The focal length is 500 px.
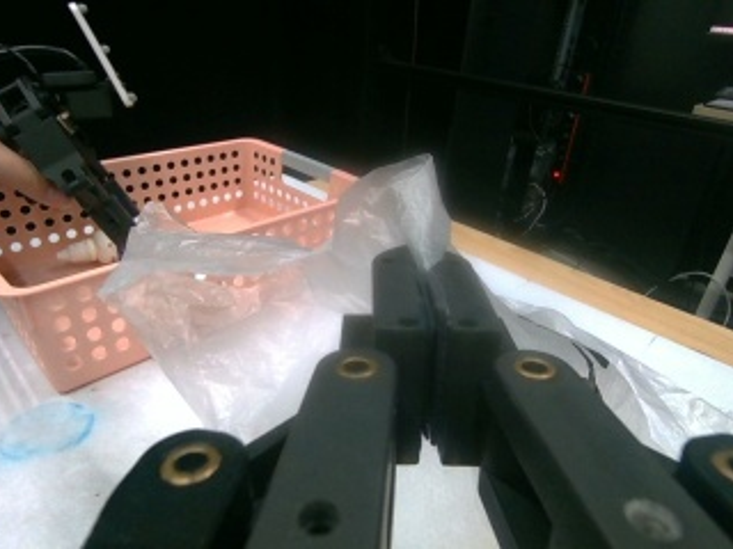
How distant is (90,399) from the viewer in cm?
31.5

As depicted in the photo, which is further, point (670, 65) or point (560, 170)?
point (560, 170)

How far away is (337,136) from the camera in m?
1.59

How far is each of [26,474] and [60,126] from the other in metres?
0.24

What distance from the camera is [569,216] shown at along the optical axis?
1.98 m

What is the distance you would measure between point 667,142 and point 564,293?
145.1 centimetres

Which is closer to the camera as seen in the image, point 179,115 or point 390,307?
point 390,307

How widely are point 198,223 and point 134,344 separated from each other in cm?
23.9

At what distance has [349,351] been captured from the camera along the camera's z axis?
7.6 centimetres

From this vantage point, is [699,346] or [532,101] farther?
[532,101]

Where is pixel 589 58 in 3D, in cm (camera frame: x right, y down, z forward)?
(83.4, -80.8, 183.1)

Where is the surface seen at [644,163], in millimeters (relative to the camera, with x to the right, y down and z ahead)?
(951, -380, 1674)

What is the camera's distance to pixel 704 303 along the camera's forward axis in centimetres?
145.5

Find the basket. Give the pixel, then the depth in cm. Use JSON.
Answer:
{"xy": [65, 284], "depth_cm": 28.4}

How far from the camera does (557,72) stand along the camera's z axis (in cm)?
188.1

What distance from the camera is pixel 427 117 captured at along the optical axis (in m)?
1.50

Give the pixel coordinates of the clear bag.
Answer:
(262, 300)

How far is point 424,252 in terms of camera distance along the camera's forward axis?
118mm

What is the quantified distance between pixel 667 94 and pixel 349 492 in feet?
6.68
